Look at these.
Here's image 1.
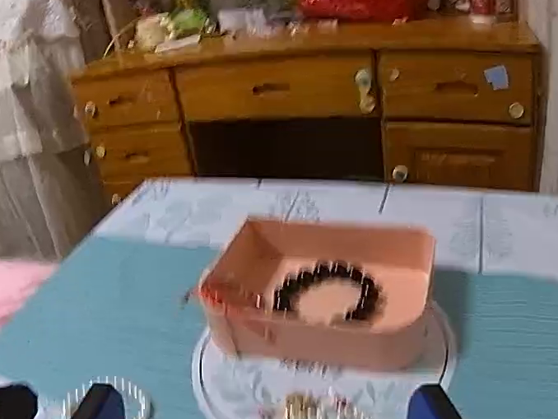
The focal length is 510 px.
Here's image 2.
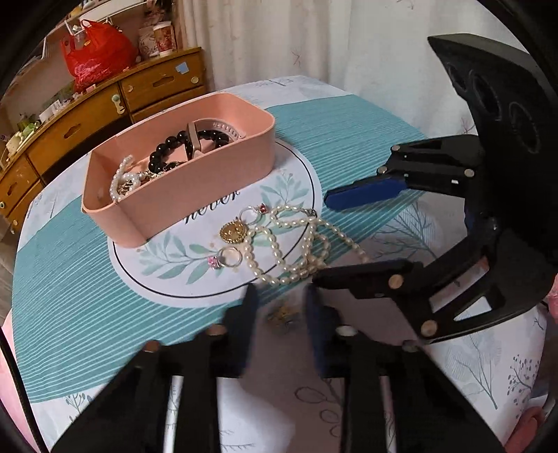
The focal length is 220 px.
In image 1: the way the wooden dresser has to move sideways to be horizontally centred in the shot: left.
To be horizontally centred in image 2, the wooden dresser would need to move right.
